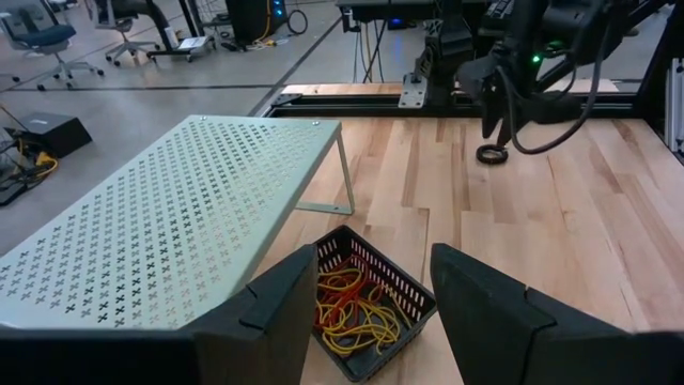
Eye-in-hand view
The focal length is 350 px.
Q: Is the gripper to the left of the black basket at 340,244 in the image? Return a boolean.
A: false
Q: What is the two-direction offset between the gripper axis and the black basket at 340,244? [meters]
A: left by 0.017m, then down by 0.148m
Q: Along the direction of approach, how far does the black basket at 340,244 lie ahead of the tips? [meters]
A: ~0.287m
